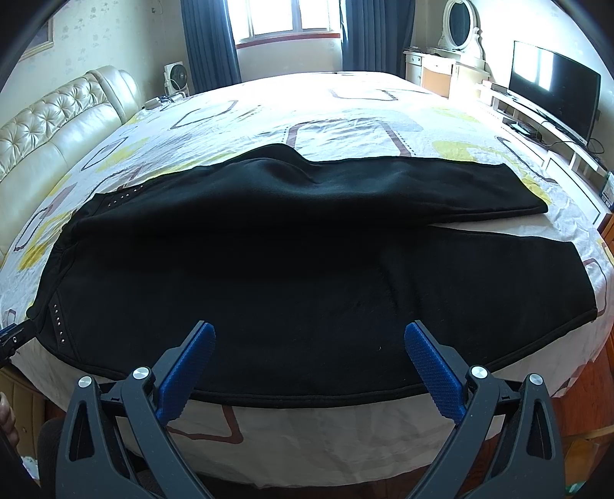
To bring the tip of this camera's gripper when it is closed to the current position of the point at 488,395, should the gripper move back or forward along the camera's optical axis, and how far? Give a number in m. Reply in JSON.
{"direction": "back", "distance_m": 0.080}

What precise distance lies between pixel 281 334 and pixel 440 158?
13.62 inches

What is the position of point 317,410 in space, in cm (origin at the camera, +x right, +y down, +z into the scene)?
(0.5, 10.2, 13.2)

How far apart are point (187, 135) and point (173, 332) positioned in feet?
1.863

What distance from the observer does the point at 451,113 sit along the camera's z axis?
1.820 feet

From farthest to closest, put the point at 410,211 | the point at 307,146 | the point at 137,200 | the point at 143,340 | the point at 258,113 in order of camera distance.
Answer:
the point at 258,113 → the point at 307,146 → the point at 137,200 → the point at 410,211 → the point at 143,340

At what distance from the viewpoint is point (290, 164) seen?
0.882 ft

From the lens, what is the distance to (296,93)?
0.706m

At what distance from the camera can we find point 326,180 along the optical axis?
0.276 m

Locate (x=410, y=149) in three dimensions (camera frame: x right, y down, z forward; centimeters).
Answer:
(17.1, -18.3, 34.8)

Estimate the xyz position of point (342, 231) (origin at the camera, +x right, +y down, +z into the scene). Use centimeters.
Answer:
(2.9, -2.4, 21.9)

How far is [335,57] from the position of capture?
7.030 feet

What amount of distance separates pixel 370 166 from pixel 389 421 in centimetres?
29.2

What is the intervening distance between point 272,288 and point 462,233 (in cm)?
20.0

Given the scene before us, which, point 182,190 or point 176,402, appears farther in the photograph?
point 182,190

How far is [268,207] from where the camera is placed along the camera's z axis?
21.4cm

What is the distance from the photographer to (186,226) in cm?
22.4

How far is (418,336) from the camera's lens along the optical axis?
9.7 cm

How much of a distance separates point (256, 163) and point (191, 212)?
93mm

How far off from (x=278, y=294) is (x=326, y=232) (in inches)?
2.98

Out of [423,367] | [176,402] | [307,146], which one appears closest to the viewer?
[176,402]

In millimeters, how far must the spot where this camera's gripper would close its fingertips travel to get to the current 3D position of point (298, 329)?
39

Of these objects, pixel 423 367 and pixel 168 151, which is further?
pixel 168 151

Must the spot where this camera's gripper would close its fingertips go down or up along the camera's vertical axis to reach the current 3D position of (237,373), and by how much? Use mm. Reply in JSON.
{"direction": "down", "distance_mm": 44}

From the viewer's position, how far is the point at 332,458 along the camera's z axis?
0.380ft

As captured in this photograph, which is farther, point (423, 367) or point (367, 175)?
point (367, 175)

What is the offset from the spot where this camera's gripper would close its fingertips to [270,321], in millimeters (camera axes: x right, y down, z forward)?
(-31, 12, 40)
